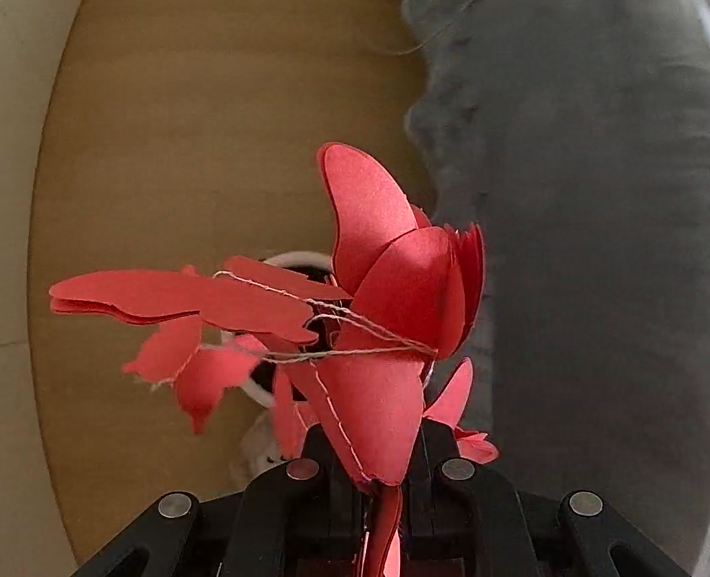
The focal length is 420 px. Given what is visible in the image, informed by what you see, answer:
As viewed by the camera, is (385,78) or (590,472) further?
(385,78)

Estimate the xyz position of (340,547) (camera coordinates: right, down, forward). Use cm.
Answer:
(-0.3, 4.9, 6.8)

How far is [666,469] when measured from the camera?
0.222 metres

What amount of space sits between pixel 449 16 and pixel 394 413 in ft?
1.752

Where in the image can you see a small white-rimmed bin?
(299, 258)

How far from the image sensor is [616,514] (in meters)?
0.059

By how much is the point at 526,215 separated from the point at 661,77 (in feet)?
0.580

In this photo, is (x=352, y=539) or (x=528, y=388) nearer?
(x=352, y=539)

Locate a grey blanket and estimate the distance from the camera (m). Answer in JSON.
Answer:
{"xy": [609, 149], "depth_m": 0.260}

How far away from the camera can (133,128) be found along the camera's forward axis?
0.544 m

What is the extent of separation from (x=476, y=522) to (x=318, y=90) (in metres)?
0.686

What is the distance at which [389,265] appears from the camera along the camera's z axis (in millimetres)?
93

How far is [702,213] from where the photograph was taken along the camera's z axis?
20.7 centimetres

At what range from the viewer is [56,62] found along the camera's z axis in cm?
47.9

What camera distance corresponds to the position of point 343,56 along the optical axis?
650 millimetres

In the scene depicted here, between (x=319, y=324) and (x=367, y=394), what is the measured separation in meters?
0.019

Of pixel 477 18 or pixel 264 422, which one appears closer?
pixel 477 18

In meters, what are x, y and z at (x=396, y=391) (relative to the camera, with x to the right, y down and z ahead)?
(0.009, 0.022, 0.086)

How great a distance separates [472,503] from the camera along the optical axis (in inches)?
2.70
